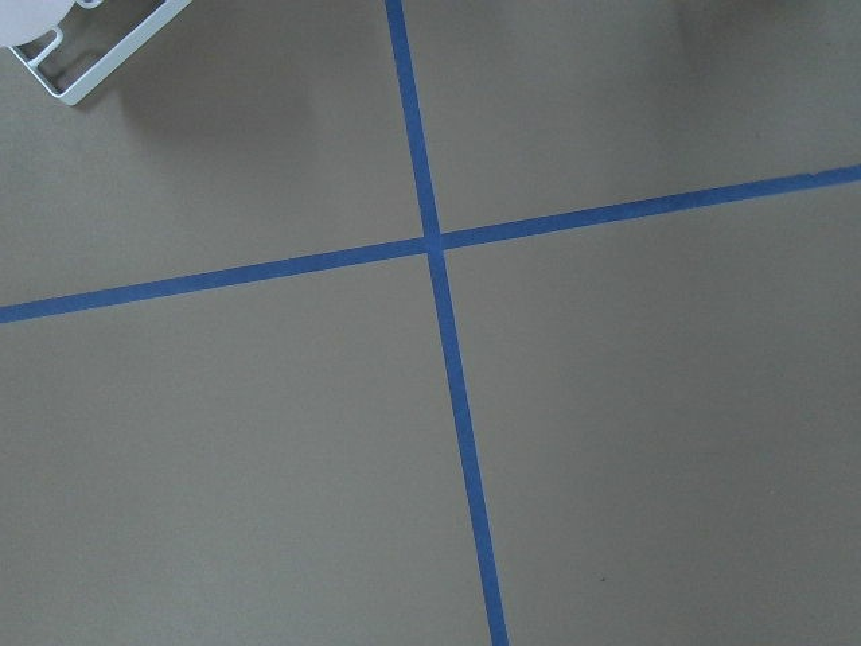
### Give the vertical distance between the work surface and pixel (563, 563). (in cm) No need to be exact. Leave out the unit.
0

